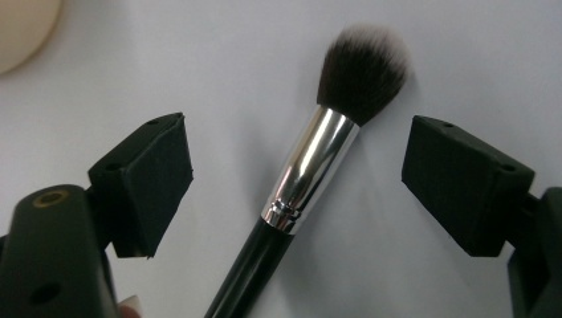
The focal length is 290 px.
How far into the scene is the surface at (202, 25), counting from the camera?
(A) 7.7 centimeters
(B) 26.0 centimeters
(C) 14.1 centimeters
(C)
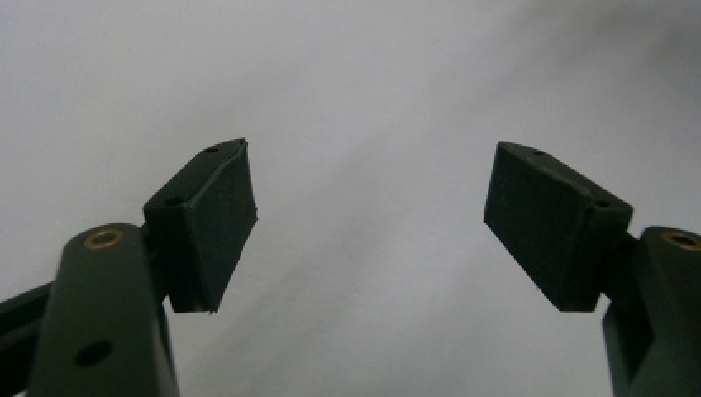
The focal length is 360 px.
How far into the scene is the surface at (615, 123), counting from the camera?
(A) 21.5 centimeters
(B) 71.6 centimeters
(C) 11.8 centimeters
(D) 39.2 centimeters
(A)
